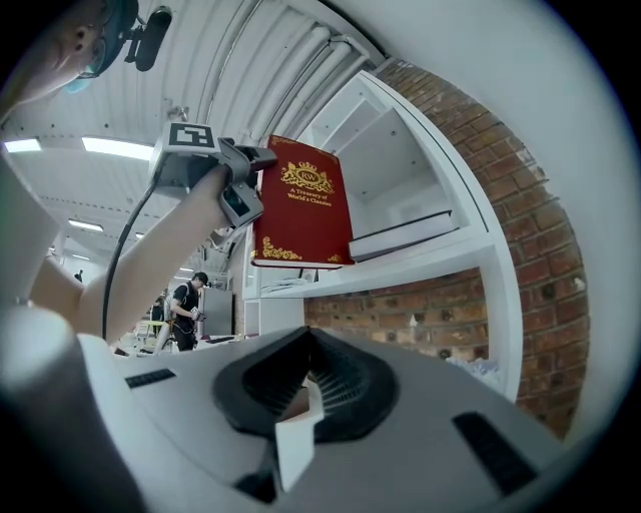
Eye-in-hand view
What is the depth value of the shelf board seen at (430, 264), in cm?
Roughly 16.5 centimetres.

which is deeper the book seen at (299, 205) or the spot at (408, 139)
The spot at (408, 139).

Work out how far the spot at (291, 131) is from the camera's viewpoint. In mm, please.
Roughly 1064 millimetres.

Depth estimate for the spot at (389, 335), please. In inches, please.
Roughly 17.8 inches.

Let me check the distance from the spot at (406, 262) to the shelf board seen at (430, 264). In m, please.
Roughly 0.032 metres.

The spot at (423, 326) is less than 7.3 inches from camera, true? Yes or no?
No.

